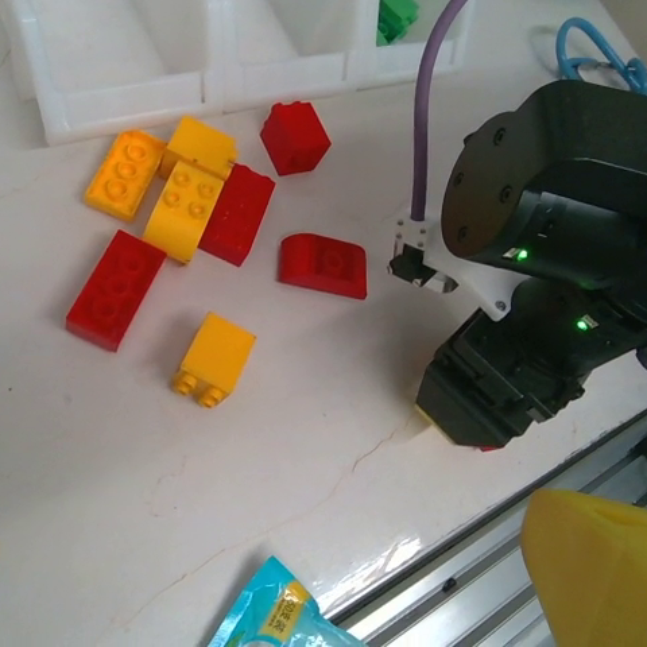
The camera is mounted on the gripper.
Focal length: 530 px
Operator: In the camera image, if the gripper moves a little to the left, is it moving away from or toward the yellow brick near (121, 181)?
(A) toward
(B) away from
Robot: (A)
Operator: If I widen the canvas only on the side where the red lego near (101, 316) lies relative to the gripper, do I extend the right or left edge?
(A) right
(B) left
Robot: (B)
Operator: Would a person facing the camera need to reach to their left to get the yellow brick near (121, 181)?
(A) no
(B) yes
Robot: (A)
